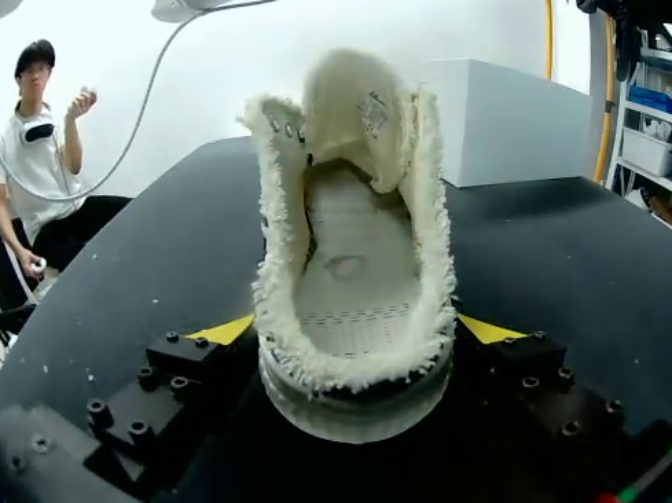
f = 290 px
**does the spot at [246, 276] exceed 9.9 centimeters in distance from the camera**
yes

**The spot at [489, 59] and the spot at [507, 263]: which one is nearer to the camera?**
spot at [507, 263]

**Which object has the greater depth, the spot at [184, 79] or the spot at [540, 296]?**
spot at [184, 79]

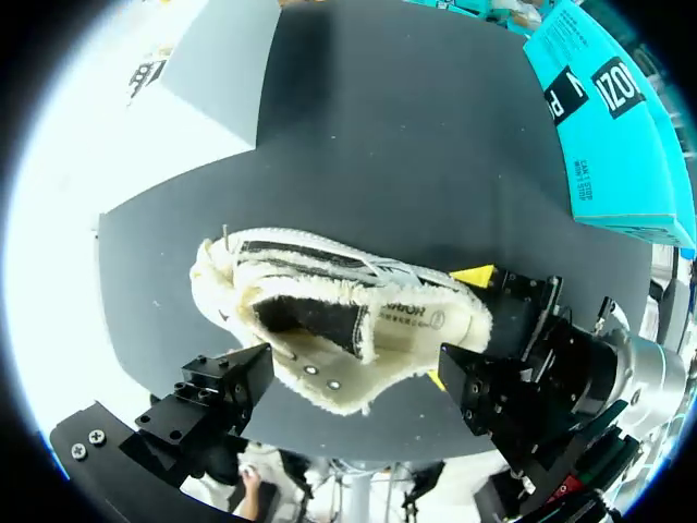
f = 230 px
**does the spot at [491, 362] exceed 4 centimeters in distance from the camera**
yes

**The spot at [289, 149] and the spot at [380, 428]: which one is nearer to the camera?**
spot at [289, 149]

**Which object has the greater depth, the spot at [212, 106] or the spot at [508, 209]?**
spot at [508, 209]

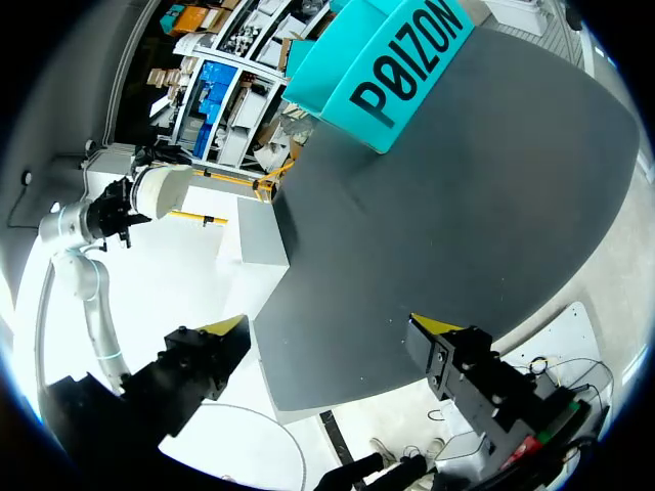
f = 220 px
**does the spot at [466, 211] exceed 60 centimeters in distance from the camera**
no

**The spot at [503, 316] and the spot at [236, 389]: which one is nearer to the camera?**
spot at [503, 316]

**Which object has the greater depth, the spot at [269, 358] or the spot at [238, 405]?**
spot at [238, 405]

